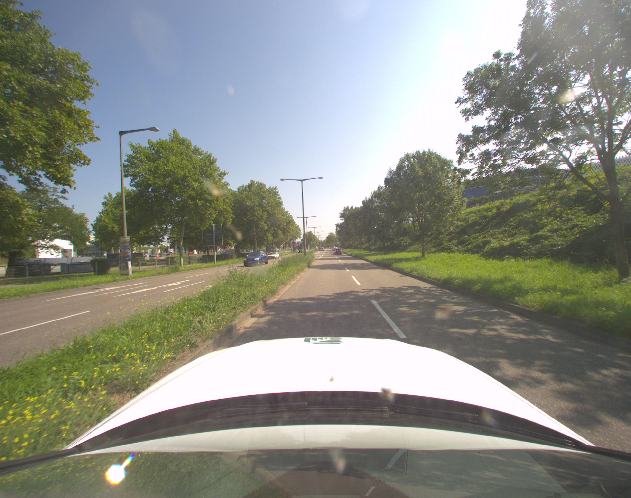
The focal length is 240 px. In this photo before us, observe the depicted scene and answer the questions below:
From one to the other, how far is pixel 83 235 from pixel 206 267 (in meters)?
14.2

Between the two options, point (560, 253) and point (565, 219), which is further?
point (565, 219)

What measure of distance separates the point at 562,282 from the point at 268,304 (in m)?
9.09

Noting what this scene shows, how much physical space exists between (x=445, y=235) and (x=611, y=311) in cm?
2438

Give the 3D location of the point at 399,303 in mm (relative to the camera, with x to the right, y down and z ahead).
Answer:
(2142, 1488, 6348)

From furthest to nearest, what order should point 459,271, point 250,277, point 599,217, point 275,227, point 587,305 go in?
point 275,227 → point 599,217 → point 459,271 → point 250,277 → point 587,305

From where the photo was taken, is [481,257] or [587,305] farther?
[481,257]

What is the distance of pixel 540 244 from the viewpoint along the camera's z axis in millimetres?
12426

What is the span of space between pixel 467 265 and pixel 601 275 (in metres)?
4.60

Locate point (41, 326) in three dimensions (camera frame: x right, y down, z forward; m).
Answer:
(-6.08, 1.71, 5.16)

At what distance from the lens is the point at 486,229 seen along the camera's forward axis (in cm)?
2097

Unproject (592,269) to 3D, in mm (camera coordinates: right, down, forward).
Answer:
(9785, 778, 8475)

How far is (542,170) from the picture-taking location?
743 centimetres

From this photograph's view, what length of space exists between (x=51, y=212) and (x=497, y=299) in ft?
119

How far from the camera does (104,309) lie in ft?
21.6

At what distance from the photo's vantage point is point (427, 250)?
26.1 m

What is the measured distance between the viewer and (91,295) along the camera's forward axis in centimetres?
983

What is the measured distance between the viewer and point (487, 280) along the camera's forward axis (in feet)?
24.5

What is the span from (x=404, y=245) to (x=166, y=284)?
32536mm

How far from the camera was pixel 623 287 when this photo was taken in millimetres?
6093

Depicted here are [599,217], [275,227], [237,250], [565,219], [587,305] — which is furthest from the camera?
[237,250]

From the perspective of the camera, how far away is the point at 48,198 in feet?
75.9
